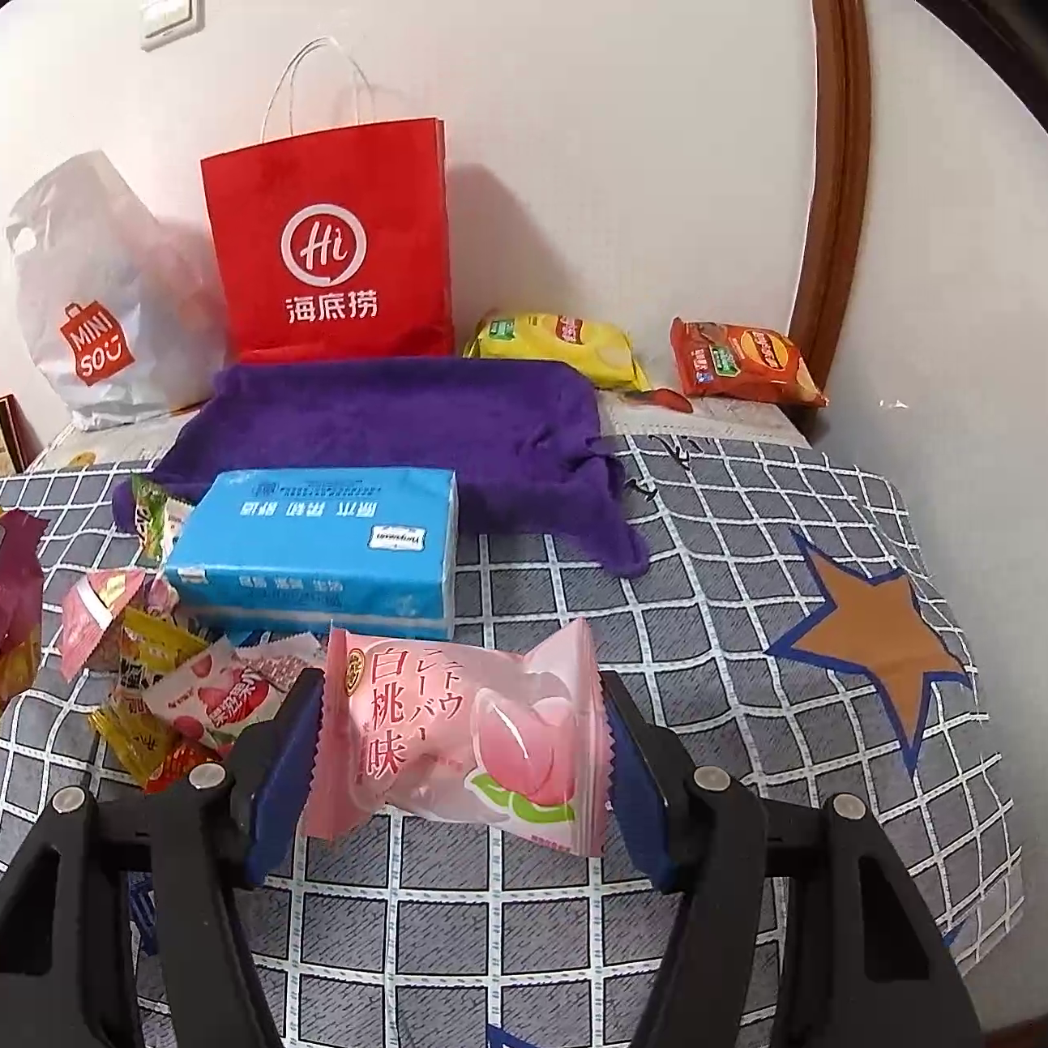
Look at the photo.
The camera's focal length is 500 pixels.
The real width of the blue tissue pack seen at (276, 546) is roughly 4 inches.
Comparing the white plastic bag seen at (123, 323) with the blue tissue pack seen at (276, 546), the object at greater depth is the white plastic bag.
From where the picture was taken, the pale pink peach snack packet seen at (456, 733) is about 4 inches away.
